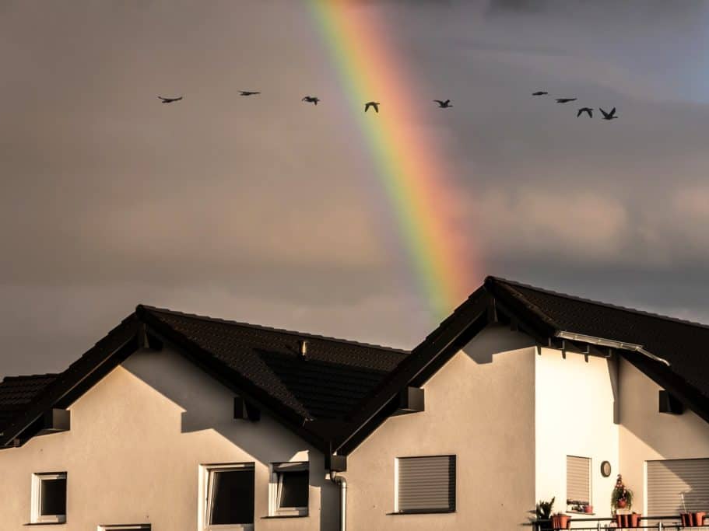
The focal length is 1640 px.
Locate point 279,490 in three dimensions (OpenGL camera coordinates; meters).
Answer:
(-1.68, -5.09, -36.88)

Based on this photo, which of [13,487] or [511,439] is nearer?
[511,439]

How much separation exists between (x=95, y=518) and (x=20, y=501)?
2.28 m

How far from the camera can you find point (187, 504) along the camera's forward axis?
123ft

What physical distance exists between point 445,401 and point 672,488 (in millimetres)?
5045

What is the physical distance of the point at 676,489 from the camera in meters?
33.8

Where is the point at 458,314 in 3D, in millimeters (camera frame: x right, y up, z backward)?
(2162, -1024, -34179)

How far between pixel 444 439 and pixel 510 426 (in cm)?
164

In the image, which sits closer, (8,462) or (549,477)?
(549,477)

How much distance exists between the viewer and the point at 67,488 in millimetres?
39216

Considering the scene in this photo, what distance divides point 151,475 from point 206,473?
54.7 inches

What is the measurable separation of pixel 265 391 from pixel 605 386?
749cm

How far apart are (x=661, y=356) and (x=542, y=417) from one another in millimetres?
3469

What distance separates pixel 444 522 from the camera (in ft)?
112

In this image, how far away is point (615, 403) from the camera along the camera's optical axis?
115 ft

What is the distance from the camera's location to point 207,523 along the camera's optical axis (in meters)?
37.5

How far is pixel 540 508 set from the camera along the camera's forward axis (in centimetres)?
3299

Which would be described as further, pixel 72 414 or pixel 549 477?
pixel 72 414

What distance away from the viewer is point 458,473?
3427 cm

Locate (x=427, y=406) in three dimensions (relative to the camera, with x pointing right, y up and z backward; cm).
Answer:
(156, -302, -3493)

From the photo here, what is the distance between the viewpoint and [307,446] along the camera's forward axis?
36.3 metres
